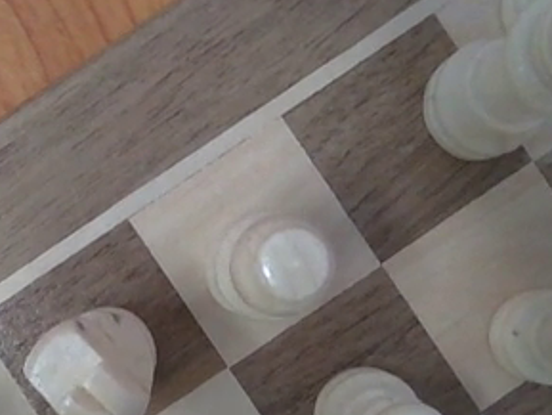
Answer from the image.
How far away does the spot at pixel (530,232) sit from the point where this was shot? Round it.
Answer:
approx. 13 cm
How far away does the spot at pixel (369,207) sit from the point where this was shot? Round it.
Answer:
approx. 13 cm
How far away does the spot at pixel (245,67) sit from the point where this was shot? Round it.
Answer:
approx. 13 cm
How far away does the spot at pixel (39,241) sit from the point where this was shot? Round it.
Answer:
approx. 12 cm
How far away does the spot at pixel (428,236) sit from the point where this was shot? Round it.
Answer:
approx. 13 cm
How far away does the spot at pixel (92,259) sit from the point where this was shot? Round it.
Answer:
approx. 12 cm
